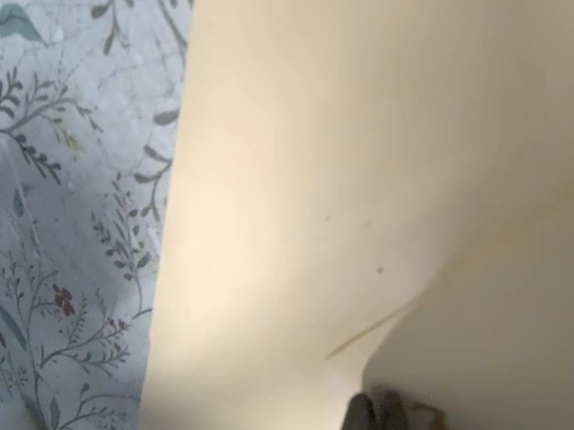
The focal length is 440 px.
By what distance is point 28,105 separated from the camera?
0.156 metres

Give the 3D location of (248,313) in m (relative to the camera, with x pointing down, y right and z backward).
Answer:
(0.022, -0.008, -0.117)

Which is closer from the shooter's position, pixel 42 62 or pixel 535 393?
pixel 535 393

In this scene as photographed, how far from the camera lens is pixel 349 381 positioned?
0.102m

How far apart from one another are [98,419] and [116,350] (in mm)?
54

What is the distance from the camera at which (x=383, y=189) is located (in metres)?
0.077

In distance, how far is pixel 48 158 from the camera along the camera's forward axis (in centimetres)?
16.0

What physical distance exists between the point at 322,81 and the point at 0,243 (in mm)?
187

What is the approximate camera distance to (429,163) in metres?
0.069

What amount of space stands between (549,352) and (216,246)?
78 millimetres

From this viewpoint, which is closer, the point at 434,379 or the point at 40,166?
the point at 434,379

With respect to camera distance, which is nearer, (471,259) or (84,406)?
(471,259)

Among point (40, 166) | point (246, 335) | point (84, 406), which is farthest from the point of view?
point (84, 406)

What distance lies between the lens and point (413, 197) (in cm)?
7.4

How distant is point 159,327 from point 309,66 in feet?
0.332

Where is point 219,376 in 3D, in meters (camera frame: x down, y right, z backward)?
(0.043, -0.018, -0.138)

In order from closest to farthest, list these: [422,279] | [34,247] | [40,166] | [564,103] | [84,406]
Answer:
[564,103]
[422,279]
[40,166]
[34,247]
[84,406]

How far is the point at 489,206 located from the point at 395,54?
0.090 ft

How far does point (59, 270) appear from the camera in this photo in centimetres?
18.6

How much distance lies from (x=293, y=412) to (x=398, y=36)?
0.093 metres

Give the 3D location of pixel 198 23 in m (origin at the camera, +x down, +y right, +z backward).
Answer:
(-0.038, -0.018, -0.094)

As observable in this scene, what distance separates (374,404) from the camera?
92 millimetres

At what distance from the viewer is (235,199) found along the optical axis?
0.345 feet
